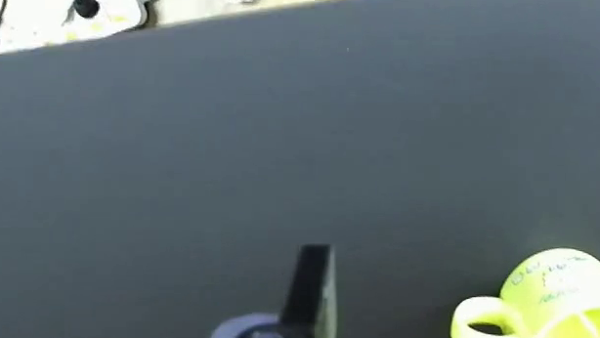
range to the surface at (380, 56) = 454 mm
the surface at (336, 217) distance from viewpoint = 478 mm
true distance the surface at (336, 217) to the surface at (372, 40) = 118 mm
